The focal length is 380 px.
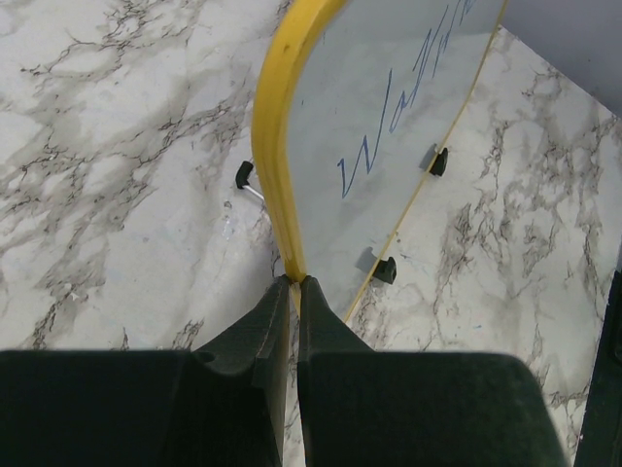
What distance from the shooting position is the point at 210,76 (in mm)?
373

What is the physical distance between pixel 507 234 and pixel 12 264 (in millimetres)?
467

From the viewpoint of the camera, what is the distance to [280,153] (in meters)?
0.067

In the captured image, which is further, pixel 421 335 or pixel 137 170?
pixel 421 335

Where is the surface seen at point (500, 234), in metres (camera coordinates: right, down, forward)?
(0.208, -0.004, 0.424)

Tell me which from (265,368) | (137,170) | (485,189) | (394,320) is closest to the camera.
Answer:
(265,368)

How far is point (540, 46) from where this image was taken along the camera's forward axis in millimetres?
563

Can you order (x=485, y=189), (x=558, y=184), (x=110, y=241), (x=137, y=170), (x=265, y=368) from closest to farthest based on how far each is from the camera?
(x=265, y=368)
(x=110, y=241)
(x=137, y=170)
(x=485, y=189)
(x=558, y=184)

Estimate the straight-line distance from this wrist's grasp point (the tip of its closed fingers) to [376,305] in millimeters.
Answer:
221

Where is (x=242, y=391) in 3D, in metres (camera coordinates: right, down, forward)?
(-0.009, 0.019, 0.048)

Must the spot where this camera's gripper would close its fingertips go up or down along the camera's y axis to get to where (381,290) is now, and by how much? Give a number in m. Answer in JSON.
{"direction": "down", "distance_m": 0.031}

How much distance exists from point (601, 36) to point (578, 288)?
1.183ft

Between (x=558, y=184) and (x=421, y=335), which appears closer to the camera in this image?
(x=421, y=335)

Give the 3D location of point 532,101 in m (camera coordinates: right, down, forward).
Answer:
(0.294, -0.184, 0.508)

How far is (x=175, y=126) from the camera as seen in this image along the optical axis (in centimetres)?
34.7

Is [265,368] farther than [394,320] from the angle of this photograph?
No

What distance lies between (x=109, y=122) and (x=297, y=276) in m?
0.281

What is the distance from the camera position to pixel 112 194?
314 mm

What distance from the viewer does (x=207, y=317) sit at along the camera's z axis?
1.013ft

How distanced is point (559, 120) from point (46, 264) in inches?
24.06

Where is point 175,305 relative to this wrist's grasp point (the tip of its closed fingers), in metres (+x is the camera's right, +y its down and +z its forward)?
(-0.105, 0.035, 0.155)

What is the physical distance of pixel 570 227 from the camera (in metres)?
0.460

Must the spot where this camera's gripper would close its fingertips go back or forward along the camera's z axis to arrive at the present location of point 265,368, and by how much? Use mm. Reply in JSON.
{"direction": "back", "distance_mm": 80}

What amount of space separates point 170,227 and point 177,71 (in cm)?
15.8

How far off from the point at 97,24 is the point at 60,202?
0.180 m

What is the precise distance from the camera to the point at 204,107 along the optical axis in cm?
36.2

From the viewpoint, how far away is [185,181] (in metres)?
0.336
